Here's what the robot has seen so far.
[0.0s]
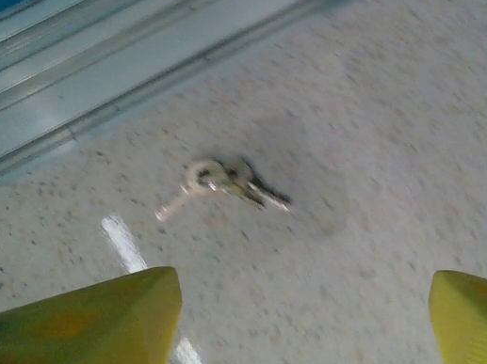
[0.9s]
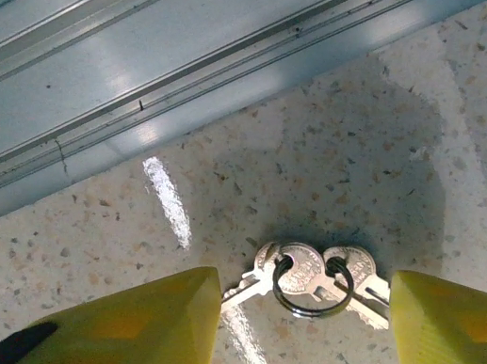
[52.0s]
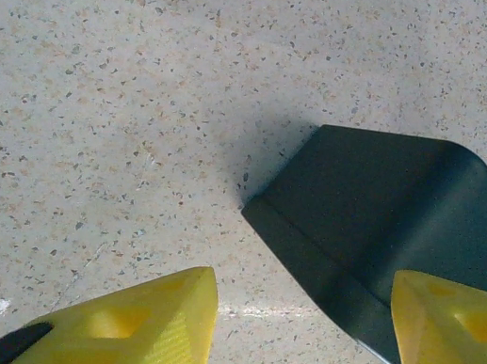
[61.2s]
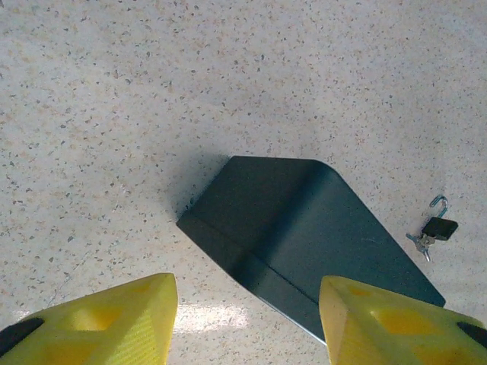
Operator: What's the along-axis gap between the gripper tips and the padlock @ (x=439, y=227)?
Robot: 250 millimetres
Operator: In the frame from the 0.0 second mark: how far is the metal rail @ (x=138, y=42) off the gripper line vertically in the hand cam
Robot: up: 38 millimetres
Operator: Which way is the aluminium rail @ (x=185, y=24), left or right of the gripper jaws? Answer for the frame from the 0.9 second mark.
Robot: left
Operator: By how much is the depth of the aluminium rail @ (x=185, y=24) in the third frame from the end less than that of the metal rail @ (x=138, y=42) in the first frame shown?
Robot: 89 millimetres
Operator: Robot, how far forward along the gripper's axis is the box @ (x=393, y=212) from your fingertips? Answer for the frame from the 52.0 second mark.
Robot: 39 millimetres
